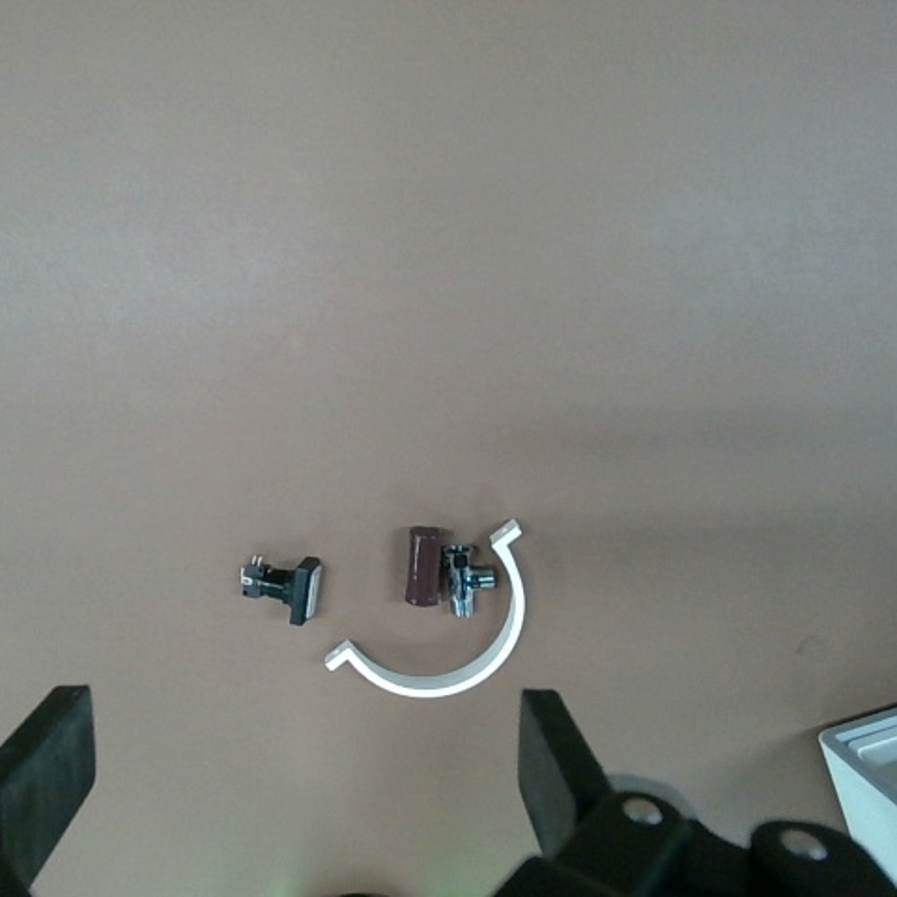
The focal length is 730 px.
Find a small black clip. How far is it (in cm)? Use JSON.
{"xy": [288, 587], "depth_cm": 59.5}
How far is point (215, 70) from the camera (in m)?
0.554
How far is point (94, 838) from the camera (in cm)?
67.0
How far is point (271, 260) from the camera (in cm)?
57.6
